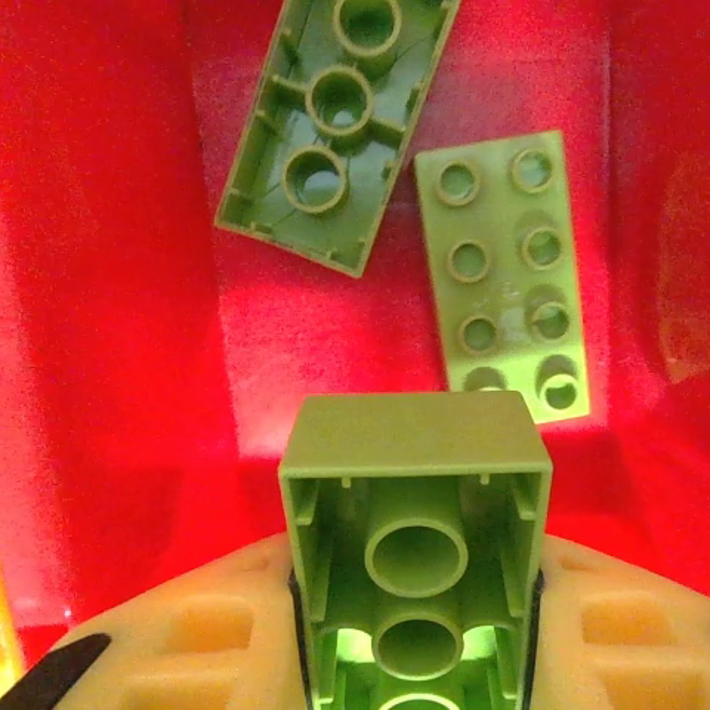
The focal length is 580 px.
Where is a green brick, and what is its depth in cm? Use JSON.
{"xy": [417, 490], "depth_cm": 7.4}
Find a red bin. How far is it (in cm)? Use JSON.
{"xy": [90, 327], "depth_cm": 8.8}
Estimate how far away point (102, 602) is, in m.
0.085
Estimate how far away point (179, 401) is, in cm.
11.8
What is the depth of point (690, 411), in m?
0.110
